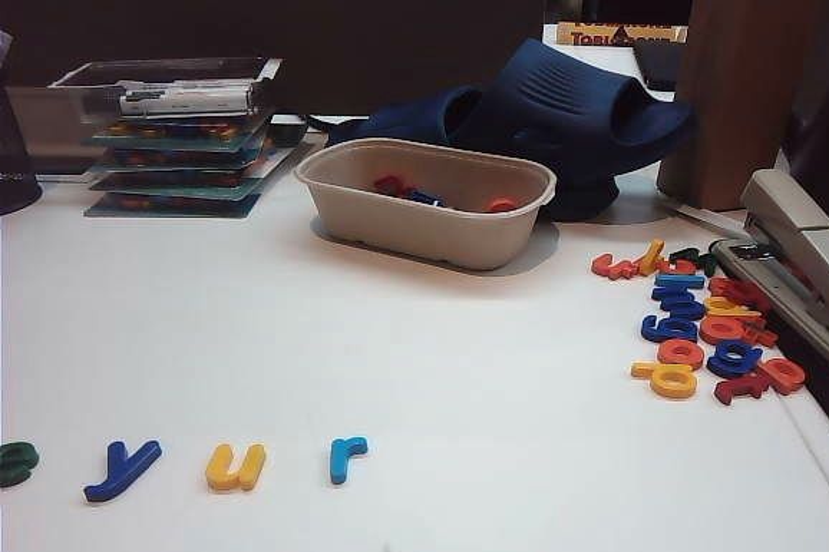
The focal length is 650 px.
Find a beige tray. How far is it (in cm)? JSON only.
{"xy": [432, 215], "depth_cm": 42.8}
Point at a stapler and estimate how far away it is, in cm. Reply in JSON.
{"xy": [825, 274], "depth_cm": 37.4}
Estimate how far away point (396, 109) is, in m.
0.583
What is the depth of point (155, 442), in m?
0.302
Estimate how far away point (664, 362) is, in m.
0.366
